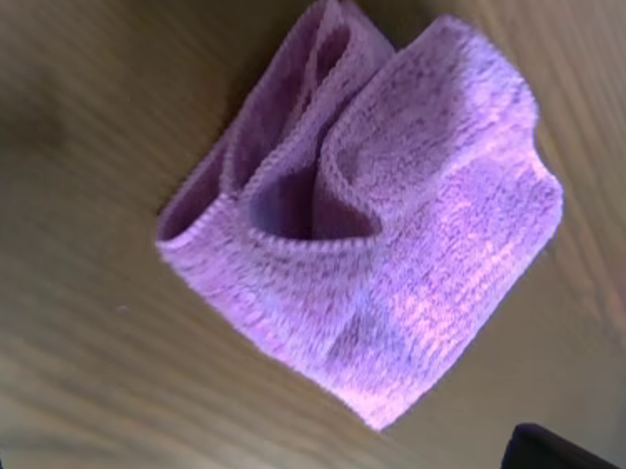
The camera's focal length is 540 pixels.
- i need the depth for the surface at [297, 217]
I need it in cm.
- 15.8 centimetres.
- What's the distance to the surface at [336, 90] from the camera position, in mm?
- 155 millimetres.
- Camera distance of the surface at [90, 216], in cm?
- 16.4 centimetres.
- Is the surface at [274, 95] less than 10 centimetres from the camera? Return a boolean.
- False
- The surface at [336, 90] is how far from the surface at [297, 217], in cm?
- 3.7 centimetres.
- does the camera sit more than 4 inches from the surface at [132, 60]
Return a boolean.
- True
